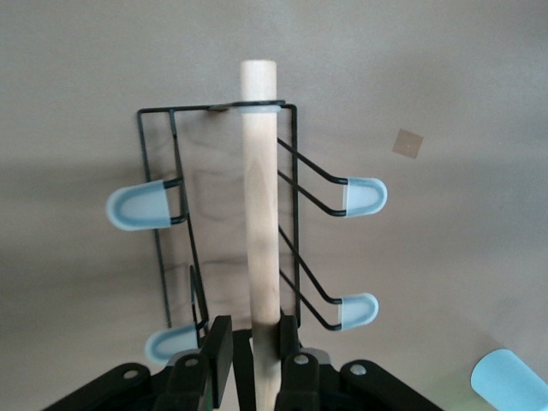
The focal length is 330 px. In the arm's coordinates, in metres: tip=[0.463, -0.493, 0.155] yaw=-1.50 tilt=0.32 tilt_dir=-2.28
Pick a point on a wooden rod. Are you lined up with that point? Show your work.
Wooden rod: pixel (258, 72)
Going straight down, the gripper lands at: (255, 334)
Gap right in the picture: about 0.004 m
Gap up in the picture: about 0.120 m
Picture right, in the arm's axes = (cos(yaw), sin(yaw)) = (cos(-1.50), sin(-1.50)) = (0.071, -0.997)
Picture up, in the arm's axes = (-sin(yaw), cos(yaw)) = (0.997, 0.071)
Move = gap right * picture right + gap up * picture up = 0.004 * (0.071, -0.997) + 0.120 * (0.997, 0.071) = (0.120, 0.005) m
New position = tip + move = (0.463, -0.493) + (0.120, 0.005) = (0.583, -0.488) m
Length of the move = sqrt(0.120^2 + 0.005^2) = 0.120 m
Lined up (within 0.02 m)? 0.120 >= 0.02, so no
